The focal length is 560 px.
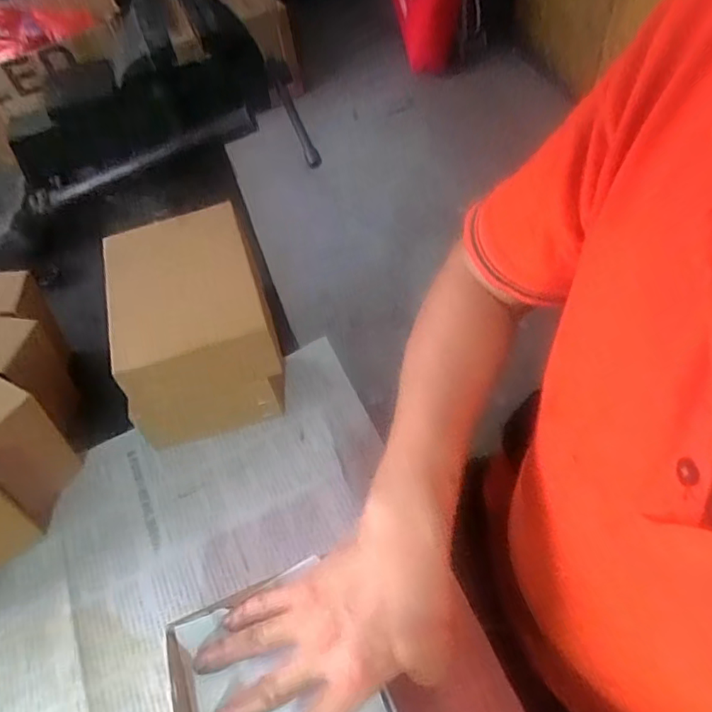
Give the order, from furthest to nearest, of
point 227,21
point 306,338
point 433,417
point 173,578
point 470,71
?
point 470,71
point 306,338
point 227,21
point 173,578
point 433,417

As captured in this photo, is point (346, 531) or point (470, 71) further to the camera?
point (470, 71)

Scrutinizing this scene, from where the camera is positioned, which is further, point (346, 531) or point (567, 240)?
point (346, 531)

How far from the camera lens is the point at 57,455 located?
457 mm

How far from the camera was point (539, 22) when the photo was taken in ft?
7.23

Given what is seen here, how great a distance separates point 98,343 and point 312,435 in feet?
0.85

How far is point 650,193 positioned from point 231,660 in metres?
0.35

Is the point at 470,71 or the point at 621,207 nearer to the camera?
the point at 621,207

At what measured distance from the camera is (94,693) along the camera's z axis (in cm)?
37.8

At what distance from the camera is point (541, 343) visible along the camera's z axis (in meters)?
0.66

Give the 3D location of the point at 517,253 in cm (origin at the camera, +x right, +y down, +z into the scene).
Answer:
(10.0, -6.3, 34.5)

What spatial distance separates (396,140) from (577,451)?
1.71m

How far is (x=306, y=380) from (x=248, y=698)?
0.862 ft

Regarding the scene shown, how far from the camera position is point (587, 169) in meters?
0.29

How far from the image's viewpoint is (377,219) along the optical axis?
1954mm

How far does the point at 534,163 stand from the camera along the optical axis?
1.163ft

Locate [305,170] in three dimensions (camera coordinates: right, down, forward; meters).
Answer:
(-0.144, -0.526, 1.591)

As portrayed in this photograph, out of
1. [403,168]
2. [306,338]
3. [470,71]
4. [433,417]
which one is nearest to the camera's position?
[433,417]

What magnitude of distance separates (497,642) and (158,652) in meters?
0.27

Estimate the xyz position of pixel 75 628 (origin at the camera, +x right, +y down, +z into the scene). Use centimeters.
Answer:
(-20.3, 19.7, 40.6)

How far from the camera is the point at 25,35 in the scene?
145.9 centimetres

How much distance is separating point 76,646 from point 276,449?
7.86 inches

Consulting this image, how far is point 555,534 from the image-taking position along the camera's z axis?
1.131 ft
